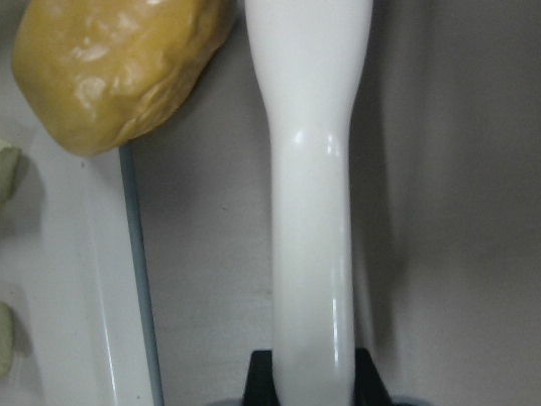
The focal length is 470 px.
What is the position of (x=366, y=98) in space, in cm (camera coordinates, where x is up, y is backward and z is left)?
(4.3, -19.4, -4.0)

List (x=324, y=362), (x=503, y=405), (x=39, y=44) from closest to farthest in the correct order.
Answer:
1. (x=324, y=362)
2. (x=39, y=44)
3. (x=503, y=405)

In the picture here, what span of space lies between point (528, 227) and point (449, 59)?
7.4 centimetres

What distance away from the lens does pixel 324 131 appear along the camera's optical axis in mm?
129

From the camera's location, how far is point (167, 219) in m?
0.214

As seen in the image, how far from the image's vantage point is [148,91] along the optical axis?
172mm

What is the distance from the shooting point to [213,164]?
0.208 meters

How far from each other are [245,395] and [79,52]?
0.127 meters

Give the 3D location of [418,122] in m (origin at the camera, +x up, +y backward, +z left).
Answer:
(0.033, -0.190, -0.060)

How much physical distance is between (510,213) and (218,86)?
132 millimetres

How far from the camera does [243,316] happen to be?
0.683 feet

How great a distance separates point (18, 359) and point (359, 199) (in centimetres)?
18.5

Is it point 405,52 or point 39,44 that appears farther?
point 405,52

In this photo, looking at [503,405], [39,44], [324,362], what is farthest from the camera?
[503,405]

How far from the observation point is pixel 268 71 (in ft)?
0.435

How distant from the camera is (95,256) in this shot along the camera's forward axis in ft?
0.724

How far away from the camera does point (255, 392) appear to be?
0.128 meters

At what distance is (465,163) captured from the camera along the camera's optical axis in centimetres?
18.7

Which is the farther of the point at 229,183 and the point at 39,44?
the point at 229,183

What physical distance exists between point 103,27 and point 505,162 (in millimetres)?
158

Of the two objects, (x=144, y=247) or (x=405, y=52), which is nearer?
(x=405, y=52)

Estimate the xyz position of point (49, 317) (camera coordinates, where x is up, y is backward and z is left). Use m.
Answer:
(-0.056, -0.228, 0.107)

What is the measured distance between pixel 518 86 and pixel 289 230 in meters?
0.119
